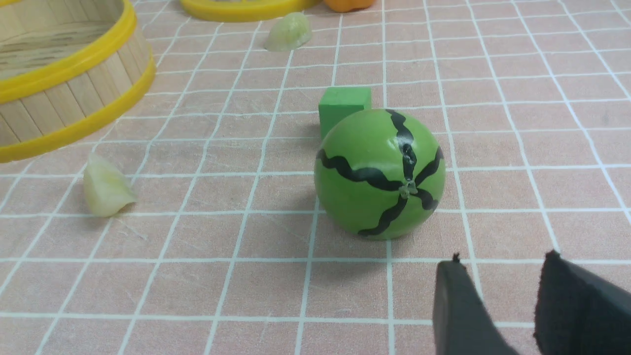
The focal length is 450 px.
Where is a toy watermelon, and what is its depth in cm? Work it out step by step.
Location: (380, 159)
Endpoints: (314, 174), (445, 174)
Apparent size = 445 - 314 = 131 px
Actual size ≈ 7.4 cm
Depth = focal length × actual size / apparent size = 450 × 7.4 / 131 = 25.4 cm
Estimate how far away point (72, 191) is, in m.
0.35
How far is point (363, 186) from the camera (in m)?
0.24
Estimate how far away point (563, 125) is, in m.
0.34
